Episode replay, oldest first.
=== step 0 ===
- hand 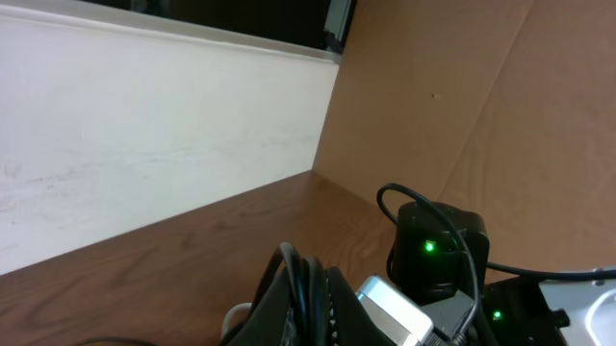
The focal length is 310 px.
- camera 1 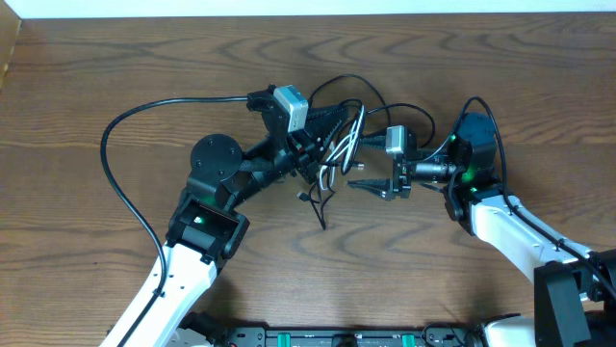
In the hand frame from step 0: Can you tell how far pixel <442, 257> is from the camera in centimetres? 22.6cm
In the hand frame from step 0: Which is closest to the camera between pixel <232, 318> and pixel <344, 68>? pixel <232, 318>
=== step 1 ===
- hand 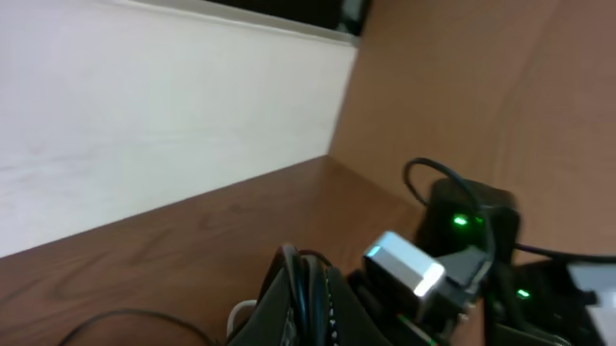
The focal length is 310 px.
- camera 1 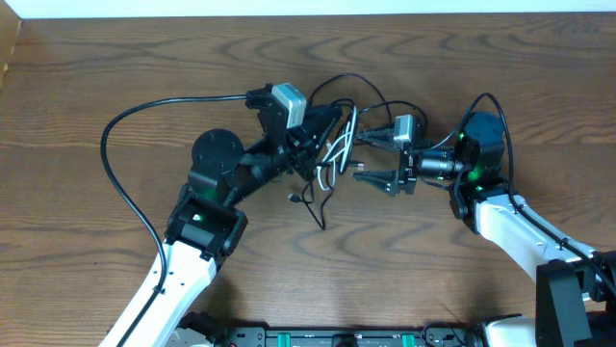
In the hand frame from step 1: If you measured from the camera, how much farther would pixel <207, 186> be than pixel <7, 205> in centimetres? 28.3cm
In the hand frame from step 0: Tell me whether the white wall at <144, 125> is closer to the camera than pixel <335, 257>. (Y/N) Y
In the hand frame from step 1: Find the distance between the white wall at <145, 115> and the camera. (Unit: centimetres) 50.4cm
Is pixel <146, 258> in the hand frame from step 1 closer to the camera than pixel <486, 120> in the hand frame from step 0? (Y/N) Y
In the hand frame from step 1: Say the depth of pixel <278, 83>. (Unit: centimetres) 72.1cm
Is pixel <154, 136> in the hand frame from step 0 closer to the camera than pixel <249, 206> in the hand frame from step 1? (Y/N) Y
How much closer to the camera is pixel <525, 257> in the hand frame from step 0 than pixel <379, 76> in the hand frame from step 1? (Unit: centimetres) 13.5cm
